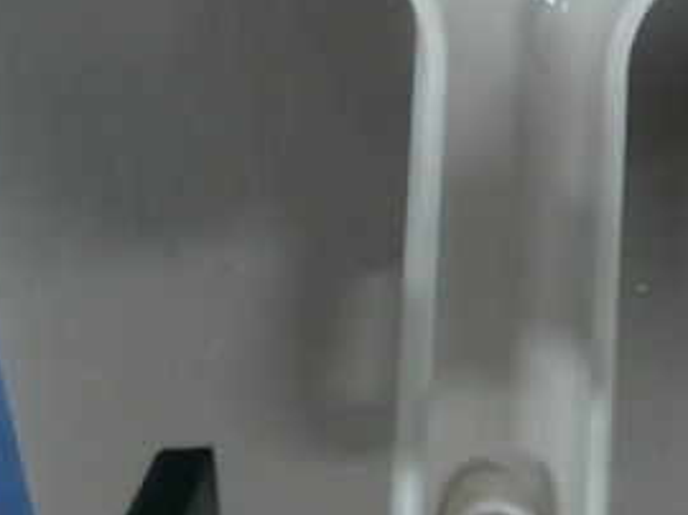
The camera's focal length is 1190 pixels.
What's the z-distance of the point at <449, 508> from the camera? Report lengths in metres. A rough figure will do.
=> 0.19 metres.
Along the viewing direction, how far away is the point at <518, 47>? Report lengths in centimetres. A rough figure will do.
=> 18 centimetres.
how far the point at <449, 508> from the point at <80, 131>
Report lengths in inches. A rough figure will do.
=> 4 inches.
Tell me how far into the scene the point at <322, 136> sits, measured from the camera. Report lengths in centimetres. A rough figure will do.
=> 24 centimetres.
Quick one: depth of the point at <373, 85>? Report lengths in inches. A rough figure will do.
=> 9 inches.
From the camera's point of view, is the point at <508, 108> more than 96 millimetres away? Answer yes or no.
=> Yes.
